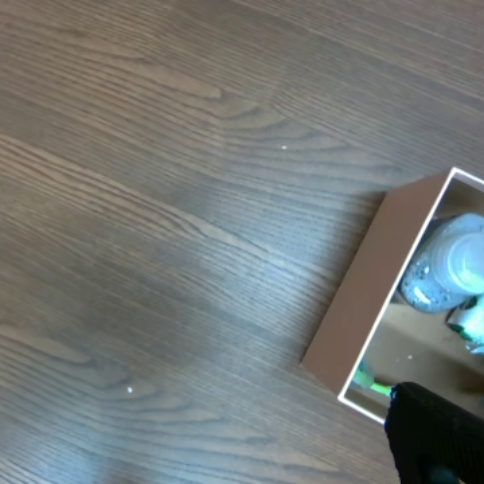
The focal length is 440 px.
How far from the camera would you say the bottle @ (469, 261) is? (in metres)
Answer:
About 0.272 metres
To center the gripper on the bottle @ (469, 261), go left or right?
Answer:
Right
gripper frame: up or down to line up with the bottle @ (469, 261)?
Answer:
Down
